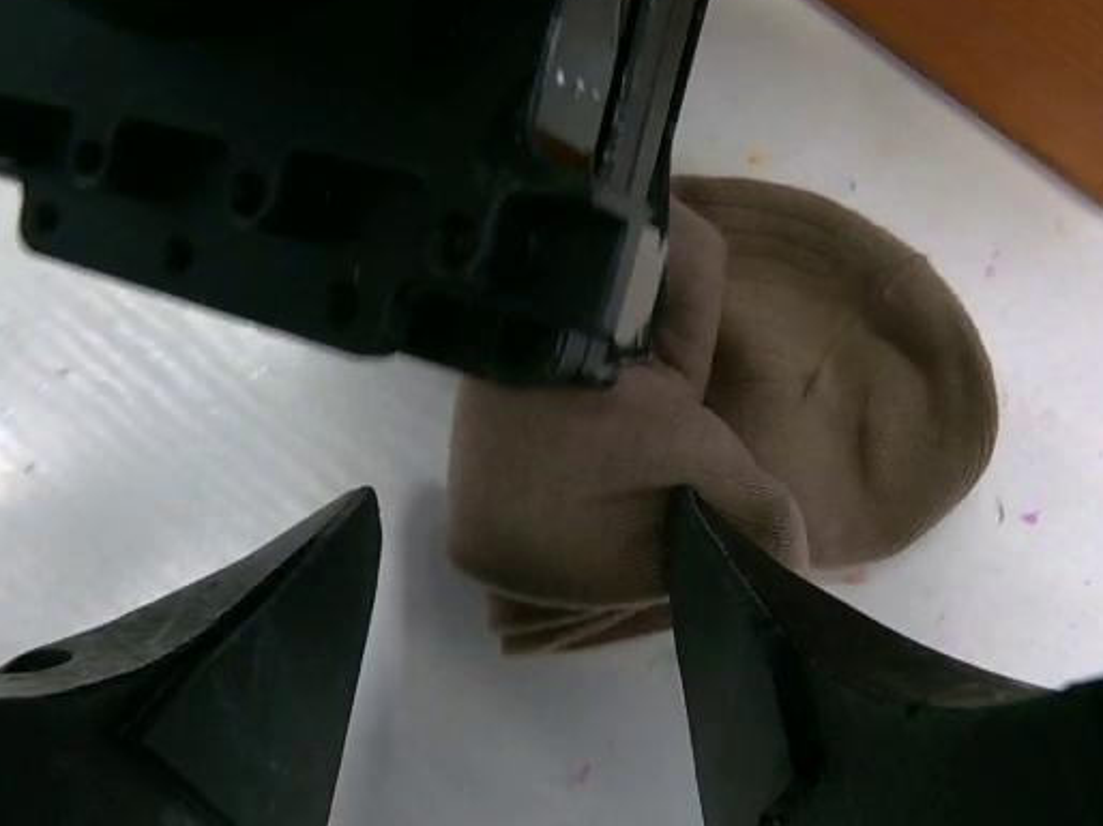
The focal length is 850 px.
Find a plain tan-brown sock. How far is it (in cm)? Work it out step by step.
Location: (816, 391)
Endpoints: (449, 477), (961, 308)
Apparent size = sqrt((961 - 449)^2 + (477 - 308)^2) = 539 px
Physical size ≈ 10.0 cm
Distance = focal length * physical size / apparent size = 850 * 10.0 / 539 = 15.8 cm
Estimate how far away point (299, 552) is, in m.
0.111
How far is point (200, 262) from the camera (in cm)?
7.5
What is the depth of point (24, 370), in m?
0.169
